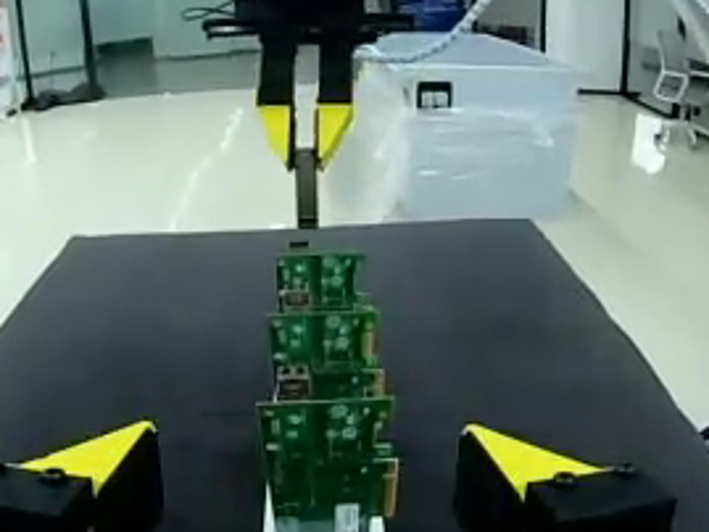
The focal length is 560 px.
Okay, the spot at (641, 327) versus the spot at (11, 359): which one's closer to the camera? the spot at (11, 359)
Find the depth of the spot at (562, 183). Report lengths in inches. No need to be exact. about 101 in
Give me the range from the camera to the spot at (270, 75). Report lengths in inches. No need to be exact. about 13 in
Assess if the spot at (43, 209) is at a larger distance from the camera than the spot at (549, 309). yep
What is the depth value of the spot at (283, 101), in inches? No need to be exact. about 13 in
